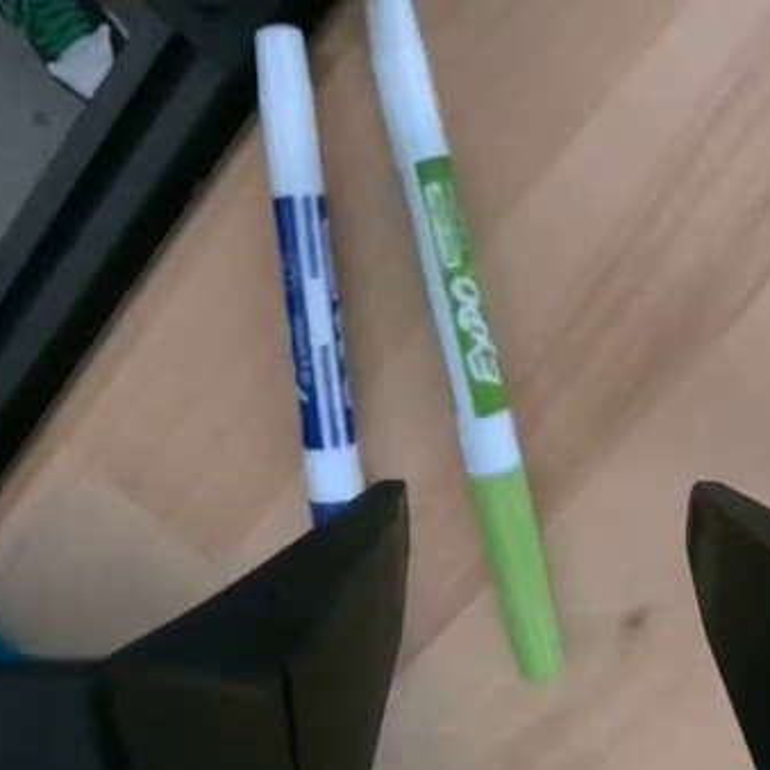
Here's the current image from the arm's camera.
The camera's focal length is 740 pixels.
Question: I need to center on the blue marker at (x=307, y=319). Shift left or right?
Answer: I'm going with left.

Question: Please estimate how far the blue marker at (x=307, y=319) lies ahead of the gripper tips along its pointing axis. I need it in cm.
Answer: 4.5 centimetres.

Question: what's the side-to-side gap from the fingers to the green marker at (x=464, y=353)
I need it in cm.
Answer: Estimate: 1.3 centimetres to the left.

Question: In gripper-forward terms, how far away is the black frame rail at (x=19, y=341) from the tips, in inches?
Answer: 2.1 inches or so.

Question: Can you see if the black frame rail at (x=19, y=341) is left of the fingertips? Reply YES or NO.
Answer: YES

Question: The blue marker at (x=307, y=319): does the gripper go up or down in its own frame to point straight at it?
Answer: It's up in the gripper's frame.

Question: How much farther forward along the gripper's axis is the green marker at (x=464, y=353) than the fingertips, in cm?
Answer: Roughly 4.3 centimetres.

